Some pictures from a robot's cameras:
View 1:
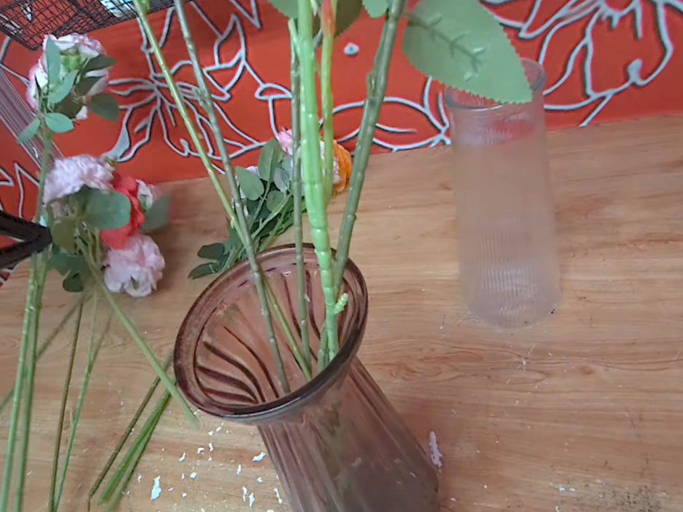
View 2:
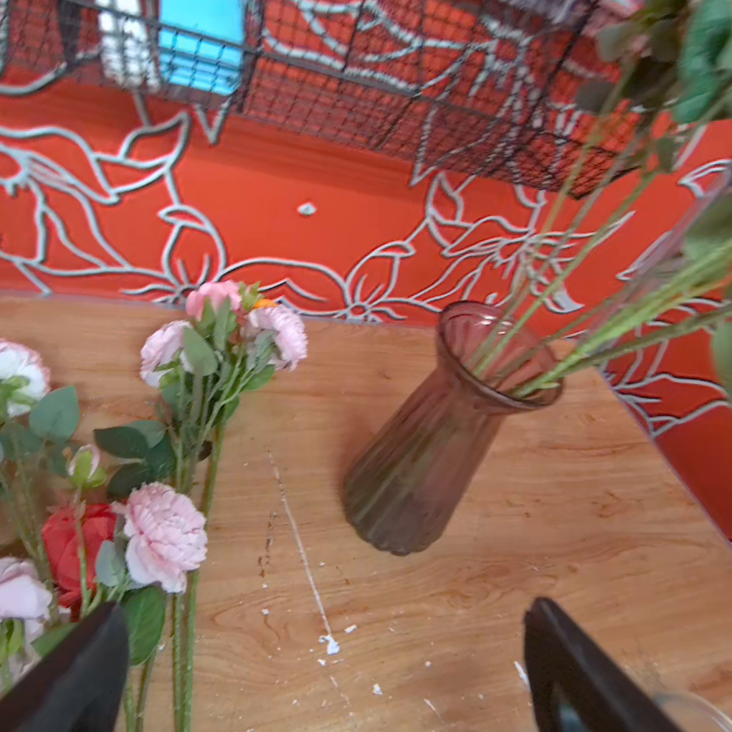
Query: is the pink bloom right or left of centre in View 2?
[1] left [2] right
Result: 1
